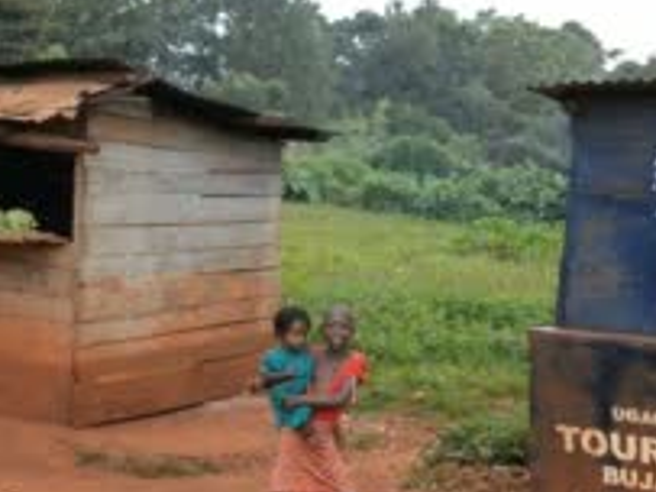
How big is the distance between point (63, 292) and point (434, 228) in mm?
23232

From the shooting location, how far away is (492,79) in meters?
64.1

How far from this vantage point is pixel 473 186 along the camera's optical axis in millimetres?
39908

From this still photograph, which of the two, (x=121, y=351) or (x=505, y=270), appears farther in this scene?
(x=505, y=270)

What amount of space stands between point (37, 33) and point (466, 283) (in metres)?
23.2

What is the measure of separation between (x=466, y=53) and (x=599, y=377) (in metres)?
58.7

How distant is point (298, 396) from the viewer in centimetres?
657

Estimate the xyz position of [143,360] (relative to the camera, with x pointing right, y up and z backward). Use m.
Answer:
(-1.28, -0.80, -10.68)

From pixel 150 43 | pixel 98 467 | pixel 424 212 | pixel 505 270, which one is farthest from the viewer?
pixel 150 43

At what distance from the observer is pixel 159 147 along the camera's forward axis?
10600 millimetres

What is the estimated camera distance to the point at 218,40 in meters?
63.6

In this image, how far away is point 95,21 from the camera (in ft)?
158

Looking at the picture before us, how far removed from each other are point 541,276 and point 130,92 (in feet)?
40.3

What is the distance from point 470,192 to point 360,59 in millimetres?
29295

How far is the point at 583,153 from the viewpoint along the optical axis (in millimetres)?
7015

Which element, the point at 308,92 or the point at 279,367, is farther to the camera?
the point at 308,92

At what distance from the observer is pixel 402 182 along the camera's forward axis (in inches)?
1604

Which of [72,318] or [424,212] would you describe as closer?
[72,318]

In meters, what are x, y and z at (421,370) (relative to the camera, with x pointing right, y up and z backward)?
(0.77, -1.03, -12.85)

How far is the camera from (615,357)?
267 inches

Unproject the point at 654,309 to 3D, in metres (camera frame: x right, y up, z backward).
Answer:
(1.41, -0.28, -6.81)

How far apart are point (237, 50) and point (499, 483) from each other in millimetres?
53165

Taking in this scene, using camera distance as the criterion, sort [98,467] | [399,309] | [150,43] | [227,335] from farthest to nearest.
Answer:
[150,43], [399,309], [227,335], [98,467]
